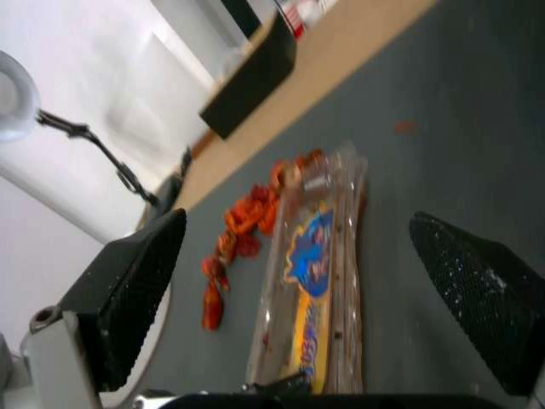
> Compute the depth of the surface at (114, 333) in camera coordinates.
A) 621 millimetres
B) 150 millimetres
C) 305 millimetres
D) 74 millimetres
D
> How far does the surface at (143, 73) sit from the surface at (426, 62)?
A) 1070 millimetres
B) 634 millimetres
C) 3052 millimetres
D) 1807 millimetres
B
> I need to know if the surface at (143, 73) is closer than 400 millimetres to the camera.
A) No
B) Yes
A
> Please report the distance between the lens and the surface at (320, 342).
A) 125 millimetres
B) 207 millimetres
B
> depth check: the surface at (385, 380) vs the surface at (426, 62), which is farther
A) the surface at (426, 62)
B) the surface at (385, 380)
A
